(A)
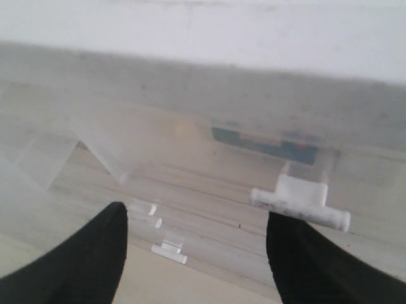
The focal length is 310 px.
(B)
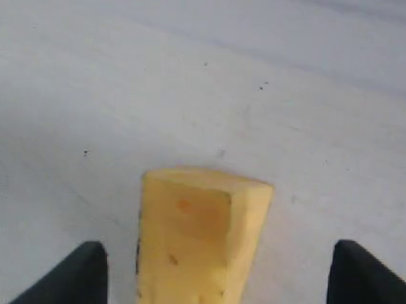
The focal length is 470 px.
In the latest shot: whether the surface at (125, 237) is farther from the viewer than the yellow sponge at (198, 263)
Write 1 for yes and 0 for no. 1
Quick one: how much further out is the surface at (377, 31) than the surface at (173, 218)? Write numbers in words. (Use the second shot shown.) Five centimetres
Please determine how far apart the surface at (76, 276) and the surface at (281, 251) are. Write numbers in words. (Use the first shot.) Six centimetres
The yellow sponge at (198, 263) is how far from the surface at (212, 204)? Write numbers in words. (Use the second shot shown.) Two centimetres
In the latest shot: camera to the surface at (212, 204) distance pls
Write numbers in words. Fourteen centimetres
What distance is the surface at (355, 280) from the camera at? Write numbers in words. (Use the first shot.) Seven centimetres
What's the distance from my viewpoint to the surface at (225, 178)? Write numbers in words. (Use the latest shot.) Seventeen centimetres
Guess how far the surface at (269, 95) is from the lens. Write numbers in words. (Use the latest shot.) Twenty centimetres
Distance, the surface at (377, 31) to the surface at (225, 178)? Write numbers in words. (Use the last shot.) Nine centimetres
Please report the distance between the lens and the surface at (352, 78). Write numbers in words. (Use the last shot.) Nineteen centimetres
